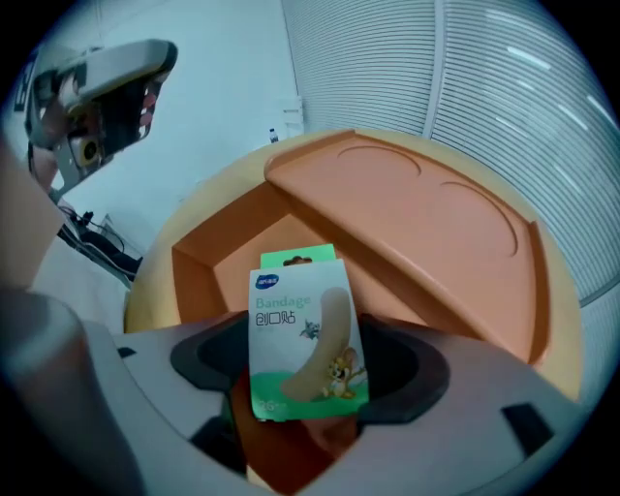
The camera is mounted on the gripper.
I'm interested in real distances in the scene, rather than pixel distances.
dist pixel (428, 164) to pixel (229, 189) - 12.8 inches.
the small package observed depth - 2.7 inches.
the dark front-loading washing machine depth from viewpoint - Can't see any dark front-loading washing machine.
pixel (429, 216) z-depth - 3.3 inches.
